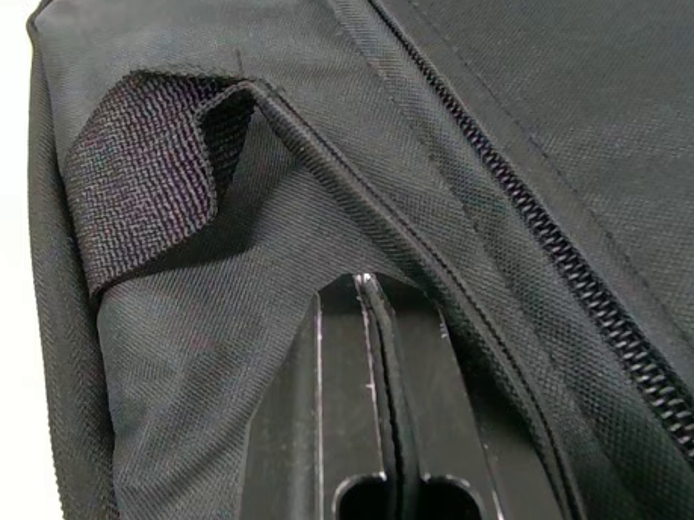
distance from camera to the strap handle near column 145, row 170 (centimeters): 11
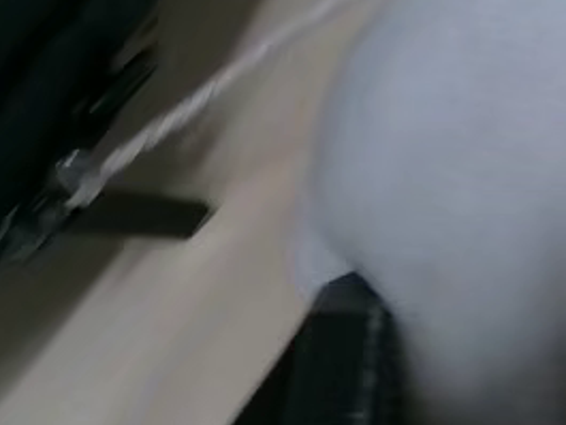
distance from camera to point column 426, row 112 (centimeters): 7
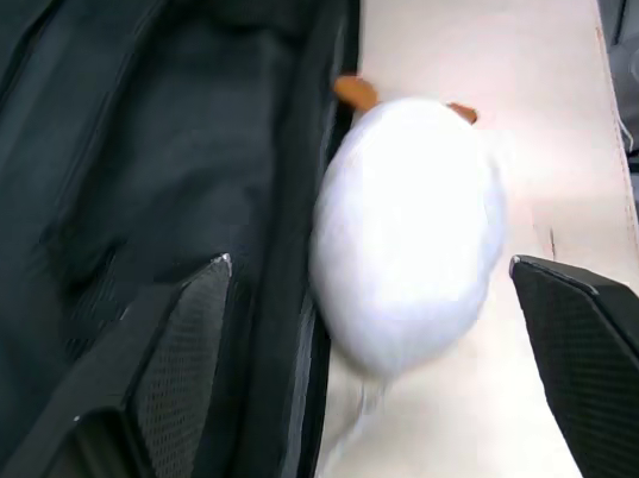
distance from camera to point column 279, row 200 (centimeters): 15
